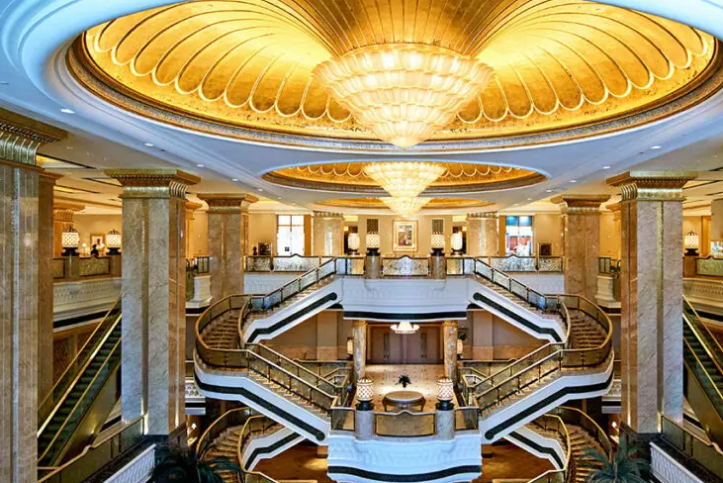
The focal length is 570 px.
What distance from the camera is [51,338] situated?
12462 mm

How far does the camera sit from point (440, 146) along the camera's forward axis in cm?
993

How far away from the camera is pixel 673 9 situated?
373cm

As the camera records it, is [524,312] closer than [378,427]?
No

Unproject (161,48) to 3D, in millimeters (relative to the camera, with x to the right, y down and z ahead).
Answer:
(-2613, -2540, 7673)

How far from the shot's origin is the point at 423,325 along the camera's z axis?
2382 cm

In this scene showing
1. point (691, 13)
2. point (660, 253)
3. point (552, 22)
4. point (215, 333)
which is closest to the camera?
point (691, 13)

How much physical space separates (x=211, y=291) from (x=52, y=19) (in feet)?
49.9

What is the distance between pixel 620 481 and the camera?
1047cm

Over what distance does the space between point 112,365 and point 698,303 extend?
15121 mm

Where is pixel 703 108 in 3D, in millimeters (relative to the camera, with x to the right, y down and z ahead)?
(4120, -1600, 6608)

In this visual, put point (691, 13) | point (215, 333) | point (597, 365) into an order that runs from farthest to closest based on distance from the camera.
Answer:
1. point (215, 333)
2. point (597, 365)
3. point (691, 13)

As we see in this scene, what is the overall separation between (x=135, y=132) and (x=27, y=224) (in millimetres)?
1934

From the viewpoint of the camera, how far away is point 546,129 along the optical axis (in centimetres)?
924

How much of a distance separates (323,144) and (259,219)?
63.4 feet

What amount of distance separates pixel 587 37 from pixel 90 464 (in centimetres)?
1005

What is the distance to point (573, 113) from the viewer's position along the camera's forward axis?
914cm

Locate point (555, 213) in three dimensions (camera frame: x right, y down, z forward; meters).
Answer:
(9.46, -1.37, 27.08)

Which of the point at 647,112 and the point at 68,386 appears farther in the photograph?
the point at 68,386

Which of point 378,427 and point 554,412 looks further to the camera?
point 554,412

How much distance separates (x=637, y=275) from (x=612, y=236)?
67.0ft

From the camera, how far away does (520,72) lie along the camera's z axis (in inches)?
351

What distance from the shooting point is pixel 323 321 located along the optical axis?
24.1 m
